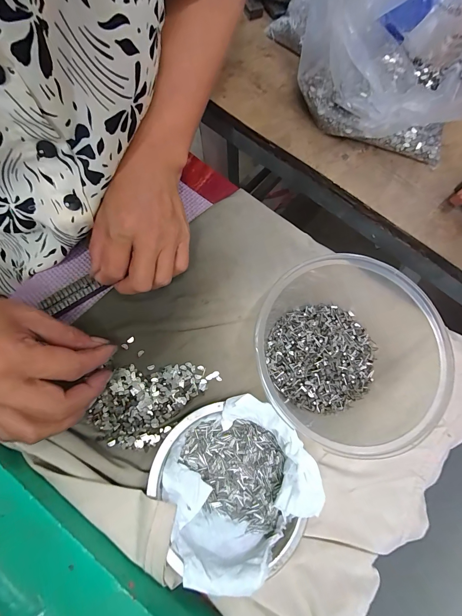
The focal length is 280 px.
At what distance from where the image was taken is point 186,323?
264 mm

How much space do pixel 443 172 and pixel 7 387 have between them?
0.43 m

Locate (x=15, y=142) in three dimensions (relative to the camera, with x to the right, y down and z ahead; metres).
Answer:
(-0.142, -0.109, 0.184)

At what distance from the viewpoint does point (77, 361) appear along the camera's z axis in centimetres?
19.9

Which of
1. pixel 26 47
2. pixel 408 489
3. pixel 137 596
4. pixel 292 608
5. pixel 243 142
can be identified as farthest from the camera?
pixel 243 142

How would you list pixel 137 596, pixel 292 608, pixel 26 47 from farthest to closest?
pixel 292 608
pixel 137 596
pixel 26 47

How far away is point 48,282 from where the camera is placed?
0.897 ft

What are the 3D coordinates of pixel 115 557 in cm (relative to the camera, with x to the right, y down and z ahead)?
(-7.8, 16.8, 18.9)

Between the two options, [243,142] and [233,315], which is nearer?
[233,315]

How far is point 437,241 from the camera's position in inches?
10.91

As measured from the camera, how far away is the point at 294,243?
0.30 m

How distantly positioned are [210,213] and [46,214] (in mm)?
150

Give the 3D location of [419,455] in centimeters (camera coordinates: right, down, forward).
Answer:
(17.2, 13.5, 25.5)

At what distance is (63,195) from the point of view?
8.67 inches

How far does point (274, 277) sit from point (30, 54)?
226 millimetres

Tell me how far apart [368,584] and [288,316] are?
0.741 feet

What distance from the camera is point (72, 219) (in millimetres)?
229

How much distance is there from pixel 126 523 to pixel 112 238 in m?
0.21

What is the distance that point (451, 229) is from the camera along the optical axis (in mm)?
285

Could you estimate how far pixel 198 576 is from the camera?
0.19m

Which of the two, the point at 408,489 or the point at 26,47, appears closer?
the point at 26,47

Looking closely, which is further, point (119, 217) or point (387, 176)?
point (387, 176)

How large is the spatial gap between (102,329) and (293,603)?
0.868ft
